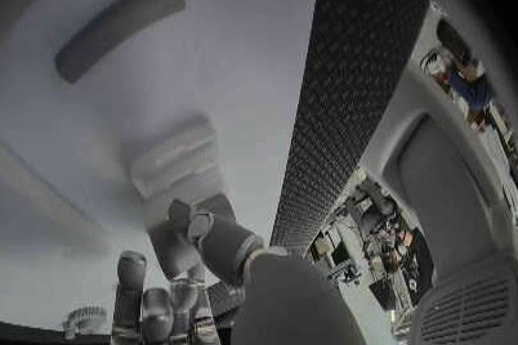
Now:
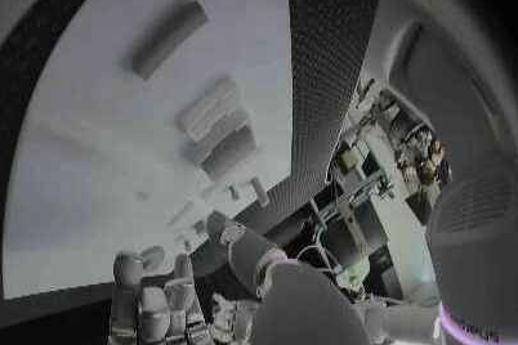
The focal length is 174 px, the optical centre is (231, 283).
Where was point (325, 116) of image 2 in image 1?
[313, 203]
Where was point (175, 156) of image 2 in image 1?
[120, 211]
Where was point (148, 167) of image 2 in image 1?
[82, 216]
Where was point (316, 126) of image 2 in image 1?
[301, 213]
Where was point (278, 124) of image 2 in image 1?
[262, 202]
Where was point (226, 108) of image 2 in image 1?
[197, 163]
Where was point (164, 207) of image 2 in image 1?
[105, 270]
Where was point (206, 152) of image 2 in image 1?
[162, 217]
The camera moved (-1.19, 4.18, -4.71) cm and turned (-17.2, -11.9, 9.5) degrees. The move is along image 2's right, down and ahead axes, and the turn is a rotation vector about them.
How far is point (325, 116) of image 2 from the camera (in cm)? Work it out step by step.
Same point in image 1: (313, 203)
Lens distortion: too large to triangulate
Depth by eye ≈ 22.1 cm
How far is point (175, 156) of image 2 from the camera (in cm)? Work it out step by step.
Same point in image 1: (120, 211)
Lens distortion: too large to triangulate
Depth by eye ≈ 16.0 cm
